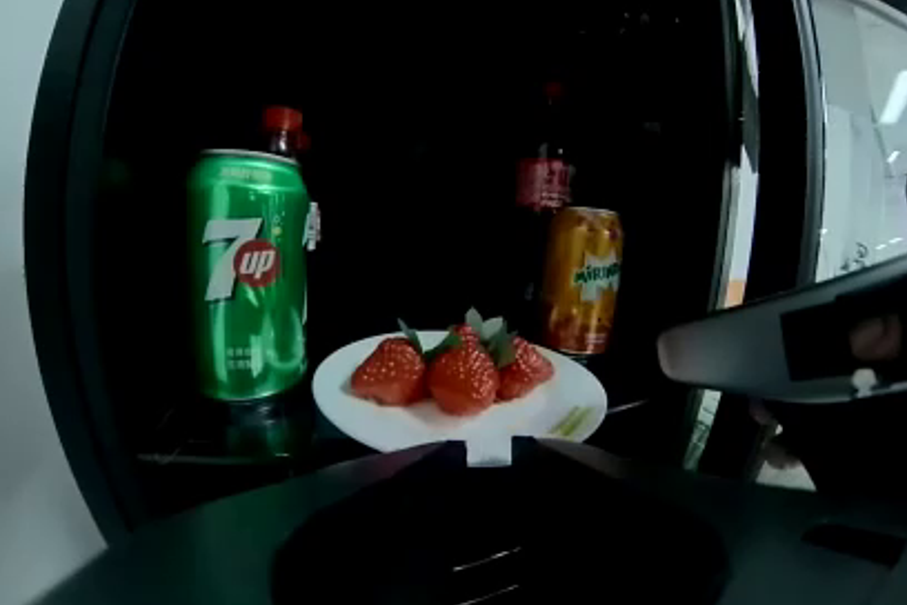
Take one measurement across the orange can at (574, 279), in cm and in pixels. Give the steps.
True size ≈ 5.3 cm
Edge pixels: (546, 277), (616, 284)
Apparent size = √((616 - 546)² + (284 - 277)²) = 70 px
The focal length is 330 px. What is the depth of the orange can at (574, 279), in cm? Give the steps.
Depth = focal length · true size / apparent size = 330 · 5.3 / 70 = 25.0 cm
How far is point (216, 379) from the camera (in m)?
0.118
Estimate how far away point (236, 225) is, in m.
0.117
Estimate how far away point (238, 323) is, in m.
0.121
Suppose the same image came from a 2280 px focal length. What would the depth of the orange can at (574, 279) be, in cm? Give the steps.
Depth = focal length · true size / apparent size = 2280 · 5.3 / 70 = 172.6 cm
